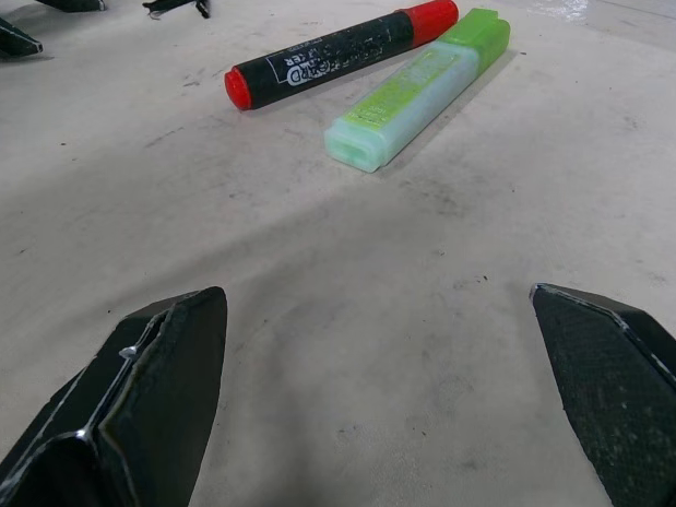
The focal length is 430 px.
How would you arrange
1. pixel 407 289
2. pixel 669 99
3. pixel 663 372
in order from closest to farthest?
pixel 663 372
pixel 407 289
pixel 669 99

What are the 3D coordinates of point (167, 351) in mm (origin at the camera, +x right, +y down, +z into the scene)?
(-27, 16, 68)

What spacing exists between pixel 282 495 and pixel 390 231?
0.077 metres

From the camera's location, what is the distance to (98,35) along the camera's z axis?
0.836 ft

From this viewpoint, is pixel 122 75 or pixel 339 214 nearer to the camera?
pixel 339 214

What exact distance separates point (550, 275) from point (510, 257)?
1.1 cm

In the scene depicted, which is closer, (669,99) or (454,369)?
(454,369)

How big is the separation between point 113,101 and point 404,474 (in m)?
0.200

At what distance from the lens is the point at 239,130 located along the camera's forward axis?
0.174m

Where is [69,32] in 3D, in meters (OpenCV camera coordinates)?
(-0.168, -0.138, 0.263)

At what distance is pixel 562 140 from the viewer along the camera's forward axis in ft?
0.514

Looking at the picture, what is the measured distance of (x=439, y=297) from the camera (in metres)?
0.114

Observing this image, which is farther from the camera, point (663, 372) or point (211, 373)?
point (211, 373)

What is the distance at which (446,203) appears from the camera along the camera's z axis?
13.8cm

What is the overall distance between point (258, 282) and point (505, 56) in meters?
0.162

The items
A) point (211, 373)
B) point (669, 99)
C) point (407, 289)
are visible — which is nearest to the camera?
point (211, 373)

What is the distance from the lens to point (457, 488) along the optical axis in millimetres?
84

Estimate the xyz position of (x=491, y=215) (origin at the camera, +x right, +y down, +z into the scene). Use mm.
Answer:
(47, -11, 133)

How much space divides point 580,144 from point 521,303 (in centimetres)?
7.8

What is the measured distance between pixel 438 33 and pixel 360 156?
0.347ft

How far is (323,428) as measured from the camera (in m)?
0.094

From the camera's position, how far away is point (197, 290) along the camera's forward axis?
12.0 centimetres

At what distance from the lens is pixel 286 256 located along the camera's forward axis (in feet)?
0.416
